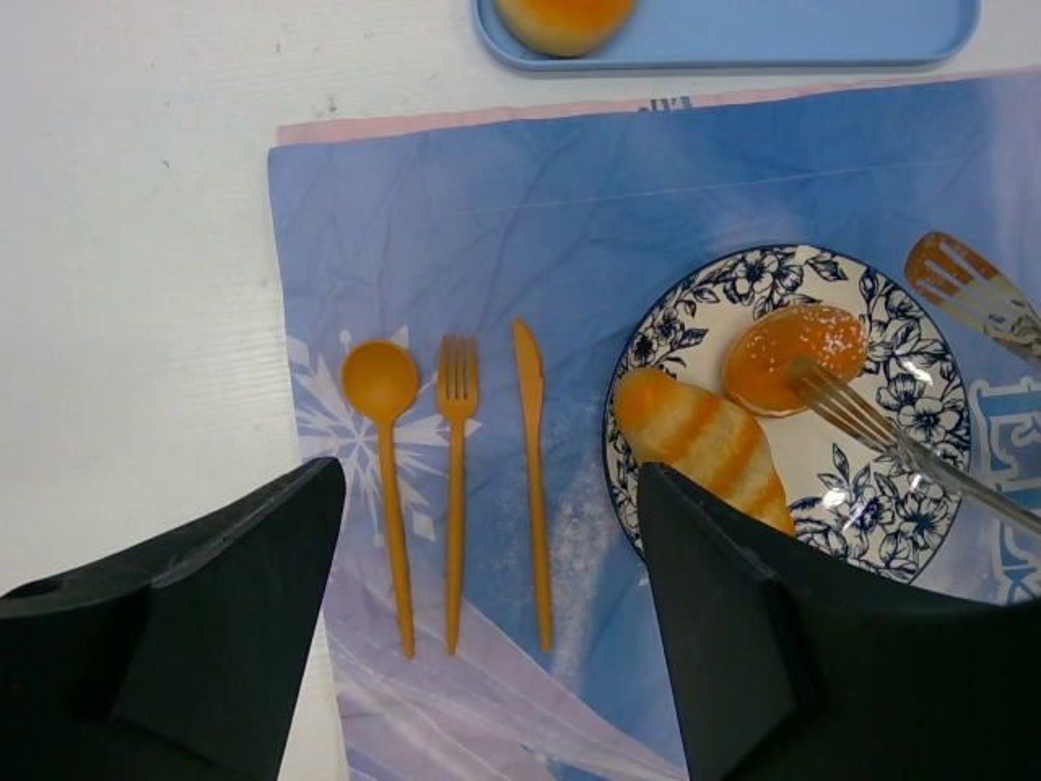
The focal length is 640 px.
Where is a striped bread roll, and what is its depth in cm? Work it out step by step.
Position in the image: (677, 423)
Endpoints: (615, 399), (778, 477)
Apparent size = √((778 − 615)² + (477 − 399)²) = 181 px
Physical size ≈ 9.7 cm
Distance = focal length × physical size ÷ apparent size = 640 × 9.7 ÷ 181 = 34.3 cm
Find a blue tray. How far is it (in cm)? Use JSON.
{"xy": [670, 33], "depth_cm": 37.1}
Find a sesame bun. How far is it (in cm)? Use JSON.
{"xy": [561, 28], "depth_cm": 33.9}
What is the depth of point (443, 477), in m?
0.355
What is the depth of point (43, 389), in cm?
33.9
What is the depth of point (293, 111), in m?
0.353
